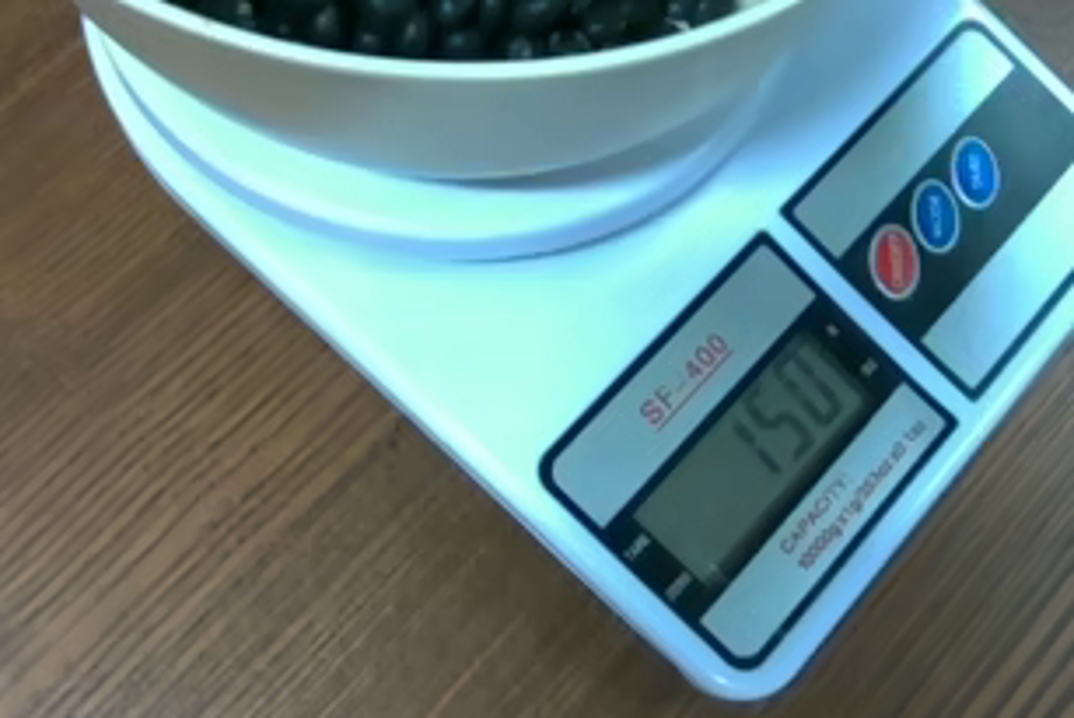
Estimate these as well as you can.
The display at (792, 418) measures 22 millimetres across.
